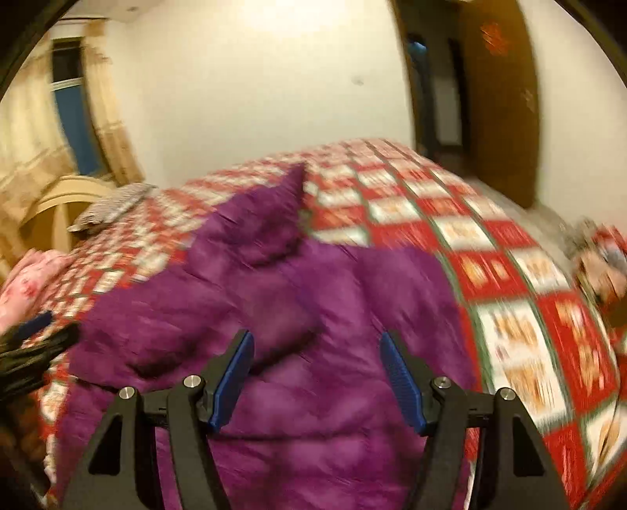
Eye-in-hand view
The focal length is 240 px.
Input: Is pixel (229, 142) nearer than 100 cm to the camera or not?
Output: No
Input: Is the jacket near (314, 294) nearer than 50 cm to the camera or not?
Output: Yes
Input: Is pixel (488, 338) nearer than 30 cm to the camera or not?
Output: Yes
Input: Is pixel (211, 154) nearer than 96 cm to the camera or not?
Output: No
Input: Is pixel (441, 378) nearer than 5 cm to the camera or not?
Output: No
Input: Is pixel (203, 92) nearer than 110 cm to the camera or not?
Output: No
